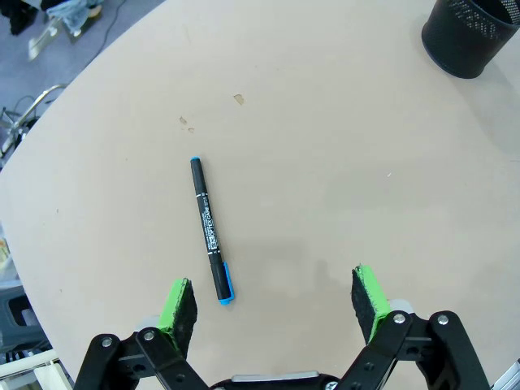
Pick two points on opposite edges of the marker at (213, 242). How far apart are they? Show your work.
Real size ≈ 13.3 cm
Edges: (194, 157), (227, 304)
Size in the image = √((227 − 194)² + (304 − 157)²) = 151 px
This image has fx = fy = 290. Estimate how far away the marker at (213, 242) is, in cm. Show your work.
Distance = focal length × real size / size in the image = 290 × 13.3 / 151 = 25.5 cm
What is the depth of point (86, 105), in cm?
29.8
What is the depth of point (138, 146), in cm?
27.9
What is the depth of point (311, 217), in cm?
24.4
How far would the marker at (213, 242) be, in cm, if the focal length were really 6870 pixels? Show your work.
Distance = focal length × real size / size in the image = 6870 × 13.3 / 151 = 605.1 cm
